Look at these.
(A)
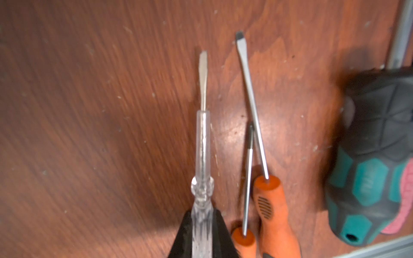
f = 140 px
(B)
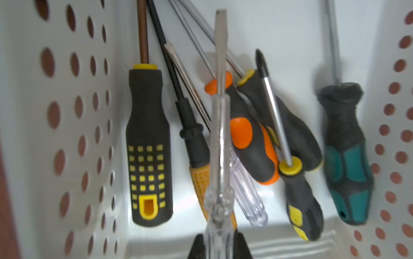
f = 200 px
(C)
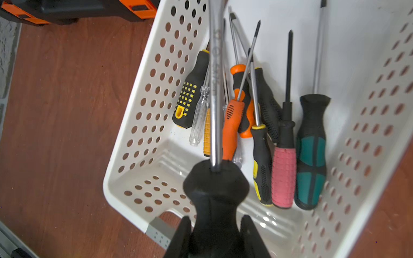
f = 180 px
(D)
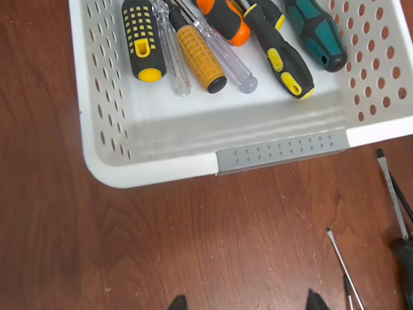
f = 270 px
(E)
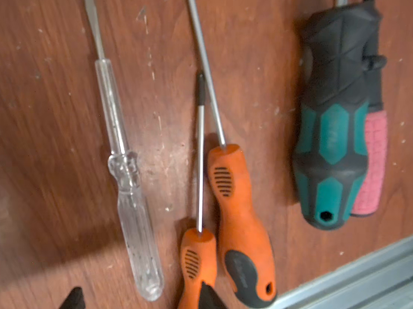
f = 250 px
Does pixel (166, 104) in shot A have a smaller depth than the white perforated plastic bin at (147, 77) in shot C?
Yes.
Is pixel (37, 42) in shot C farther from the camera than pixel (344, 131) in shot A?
Yes.
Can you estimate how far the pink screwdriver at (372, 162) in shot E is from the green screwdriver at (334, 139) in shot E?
About 3.3 centimetres.
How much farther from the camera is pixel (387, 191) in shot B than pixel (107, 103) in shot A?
7.3 centimetres.
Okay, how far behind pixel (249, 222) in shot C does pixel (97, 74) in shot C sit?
About 23.6 centimetres.
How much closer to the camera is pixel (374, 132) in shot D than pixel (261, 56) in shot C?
5.8 centimetres.
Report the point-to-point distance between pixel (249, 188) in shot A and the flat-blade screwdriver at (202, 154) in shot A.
About 3.9 centimetres.
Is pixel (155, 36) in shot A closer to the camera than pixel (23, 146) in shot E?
Yes.
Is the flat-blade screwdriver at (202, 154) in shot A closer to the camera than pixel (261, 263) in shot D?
Yes.
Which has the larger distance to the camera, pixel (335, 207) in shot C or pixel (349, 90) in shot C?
Pixel (349, 90) in shot C.
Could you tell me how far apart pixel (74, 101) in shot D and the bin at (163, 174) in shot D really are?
About 13.5 centimetres.
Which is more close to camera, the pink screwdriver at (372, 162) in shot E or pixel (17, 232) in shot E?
Pixel (17, 232) in shot E.
